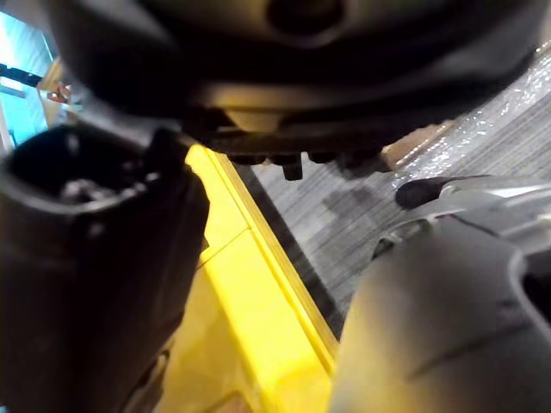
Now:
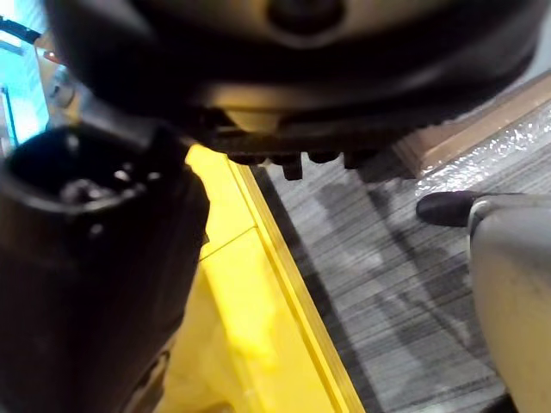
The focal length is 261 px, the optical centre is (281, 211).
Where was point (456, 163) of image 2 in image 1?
[426, 153]
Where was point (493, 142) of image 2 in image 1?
[456, 130]
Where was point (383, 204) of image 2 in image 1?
[365, 198]
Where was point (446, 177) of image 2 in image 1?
[419, 167]
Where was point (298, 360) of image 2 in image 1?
[297, 344]
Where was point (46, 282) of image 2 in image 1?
on the gripper
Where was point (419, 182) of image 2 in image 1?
[396, 174]
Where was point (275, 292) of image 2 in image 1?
[271, 285]
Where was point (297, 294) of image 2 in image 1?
[291, 285]
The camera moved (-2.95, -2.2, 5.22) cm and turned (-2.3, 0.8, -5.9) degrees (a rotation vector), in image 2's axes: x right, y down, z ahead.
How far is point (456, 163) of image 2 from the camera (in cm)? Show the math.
Match in image 1: (426, 153)
Lens distortion: small
With the camera's turn undone = (426, 153) rotated by (2.3, -0.8, 5.9) degrees = (428, 158)
Parallax in x = 428 - 456 = -28 px
Pixels from centre = 428 - 281 = 147 px
Depth = (focal length * move right - pixels from centre * move ahead) / parallax = (261 * (-2.95) - 147 * 5.22) / (-28) = (-769.95 - 767.34) / (-28) = -1537.29 / (-28) = 54.9 cm
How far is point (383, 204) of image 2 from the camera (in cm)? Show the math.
Match in image 1: (365, 198)
Lens distortion: small
With the camera's turn undone = (365, 198) rotated by (2.3, -0.8, 5.9) degrees = (363, 196)
Parallax in x = 363 - 383 = -20 px
Pixels from centre = 363 - 281 = 82 px
Depth = (focal length * move right - pixels from centre * move ahead) / parallax = (261 * (-2.95) - 82 * 5.22) / (-20) = (-769.95 - 428.04) / (-20) = -1197.99 / (-20) = 59.9 cm
